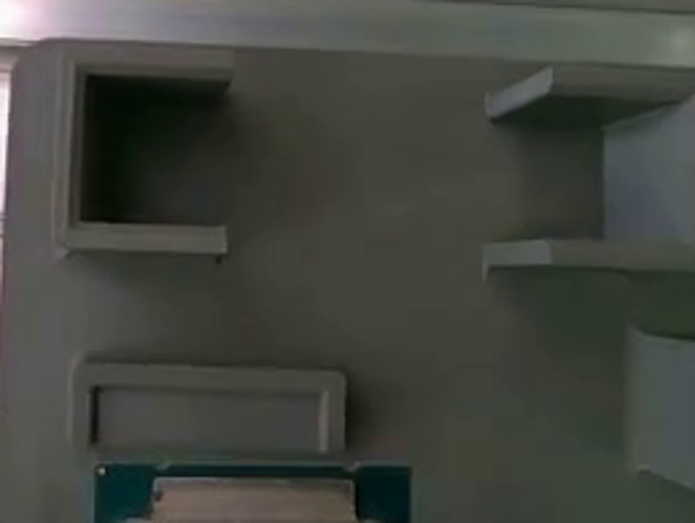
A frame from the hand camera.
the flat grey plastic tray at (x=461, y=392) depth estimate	0.248 m
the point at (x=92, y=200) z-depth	0.215 m
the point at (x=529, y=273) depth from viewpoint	0.251 m
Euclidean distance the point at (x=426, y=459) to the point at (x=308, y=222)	0.059 m
